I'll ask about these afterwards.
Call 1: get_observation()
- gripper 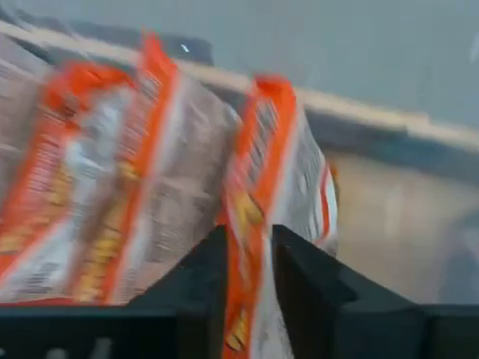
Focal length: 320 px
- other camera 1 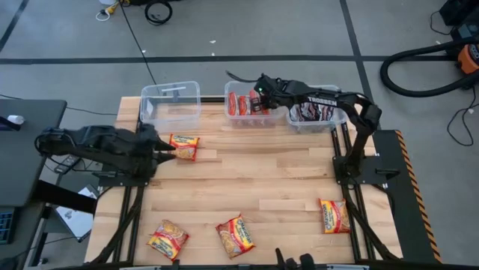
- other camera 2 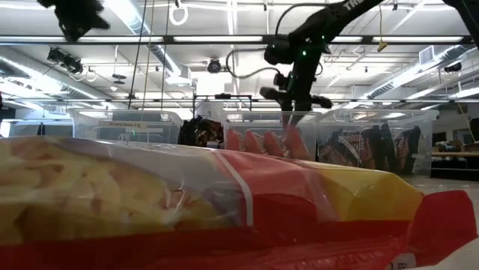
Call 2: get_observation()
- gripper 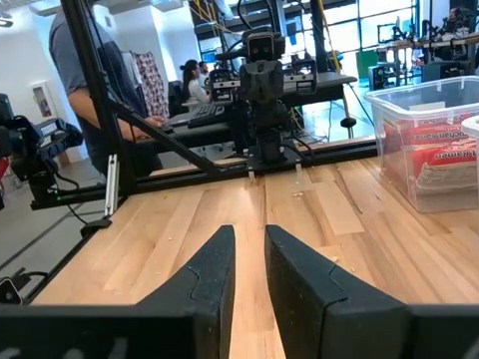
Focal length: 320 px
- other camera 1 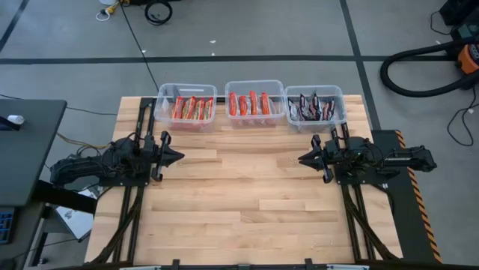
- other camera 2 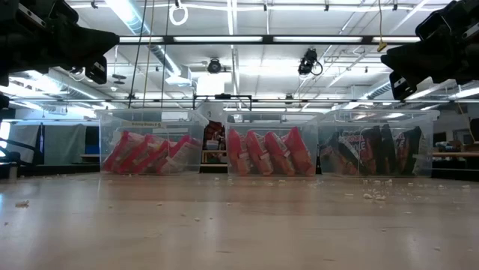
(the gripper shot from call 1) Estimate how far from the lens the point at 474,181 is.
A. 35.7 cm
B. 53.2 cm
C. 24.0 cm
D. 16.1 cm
C
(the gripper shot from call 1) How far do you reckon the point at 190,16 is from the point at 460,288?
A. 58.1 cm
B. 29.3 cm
B
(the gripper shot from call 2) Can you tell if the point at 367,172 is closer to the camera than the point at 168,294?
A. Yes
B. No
B
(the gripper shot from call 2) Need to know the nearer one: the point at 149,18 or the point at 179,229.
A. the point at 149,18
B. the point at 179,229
B
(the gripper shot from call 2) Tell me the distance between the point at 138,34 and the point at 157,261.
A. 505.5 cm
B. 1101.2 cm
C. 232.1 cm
A
